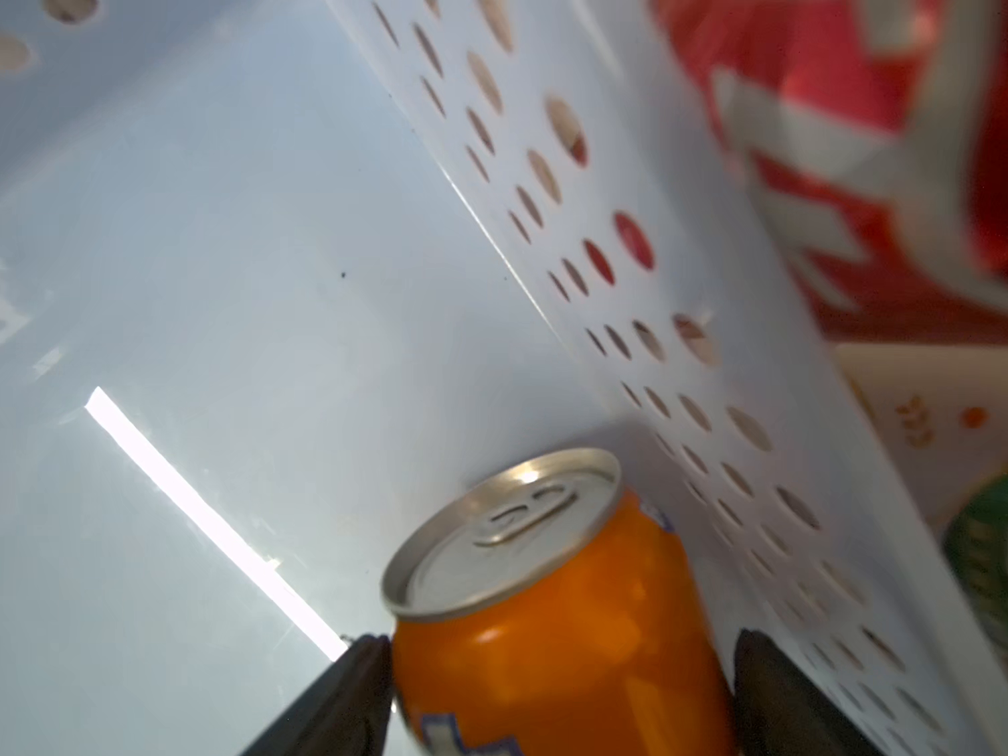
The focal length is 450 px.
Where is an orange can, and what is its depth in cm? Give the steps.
Pixel: (549, 598)
Edge pixels: (399, 700), (701, 608)
Size in pixels = √((701 − 399)² + (700 − 608)²) = 316 px
Actual size ≈ 5.5 cm
Depth = focal length × actual size / size in pixels = 450 × 5.5 / 316 = 7.8 cm
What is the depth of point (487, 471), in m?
0.127
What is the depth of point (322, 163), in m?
0.111
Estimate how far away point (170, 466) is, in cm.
11.3
